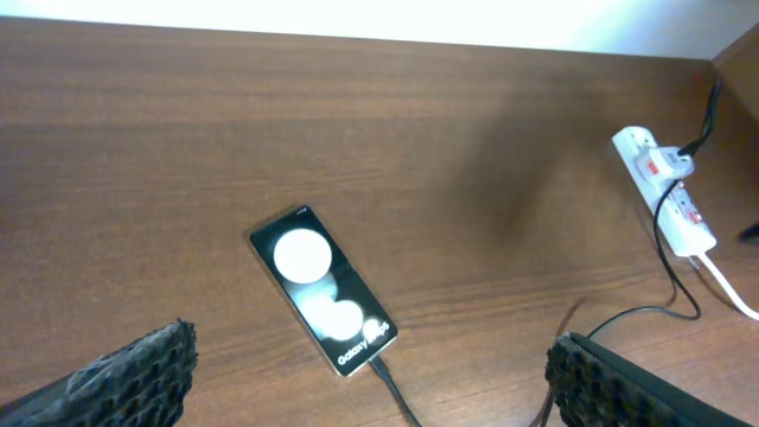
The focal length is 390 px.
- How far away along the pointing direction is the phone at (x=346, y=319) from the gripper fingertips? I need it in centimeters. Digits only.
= 21.6
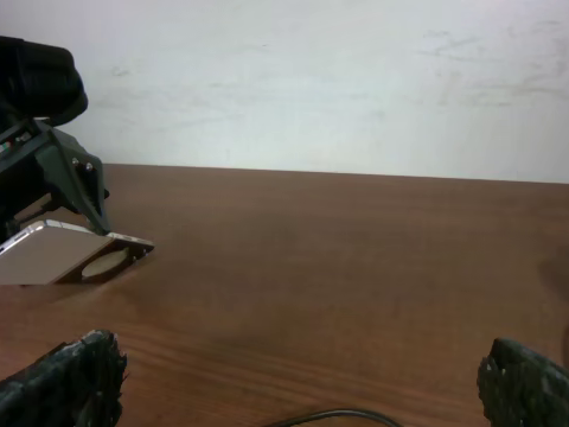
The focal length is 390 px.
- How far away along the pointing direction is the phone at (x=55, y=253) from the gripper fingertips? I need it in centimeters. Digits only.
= 17.4
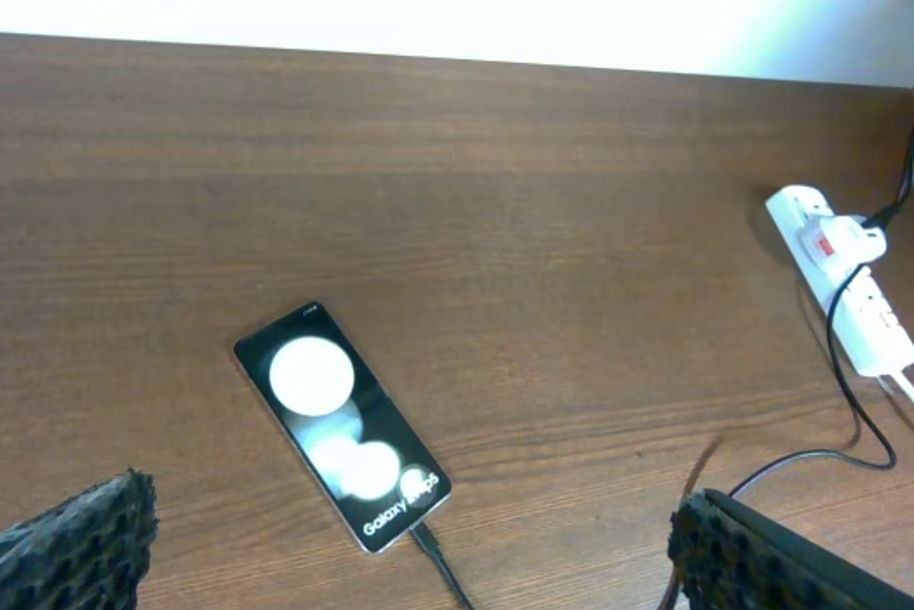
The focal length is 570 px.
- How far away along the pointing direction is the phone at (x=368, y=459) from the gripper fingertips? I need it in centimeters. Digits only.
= 22.1
